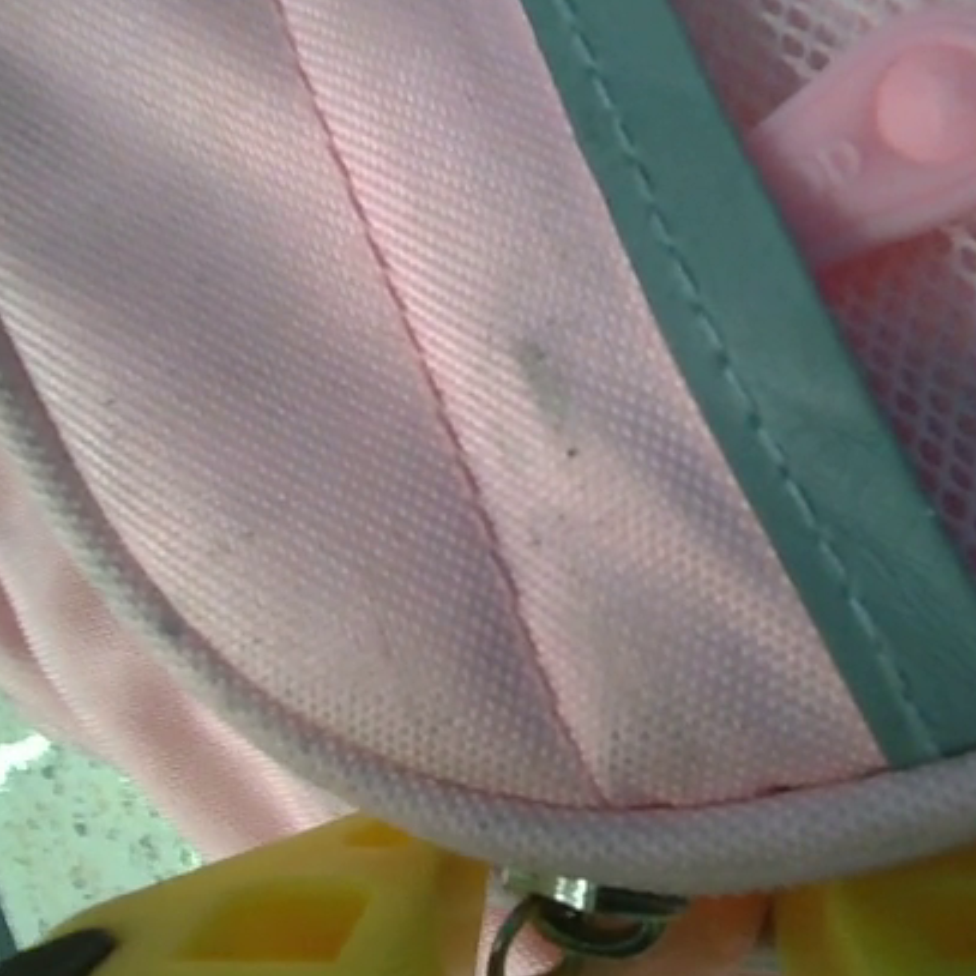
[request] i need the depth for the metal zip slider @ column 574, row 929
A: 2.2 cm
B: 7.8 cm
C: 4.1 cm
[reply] B
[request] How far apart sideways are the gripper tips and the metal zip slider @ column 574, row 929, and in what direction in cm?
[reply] 0.5 cm to the left
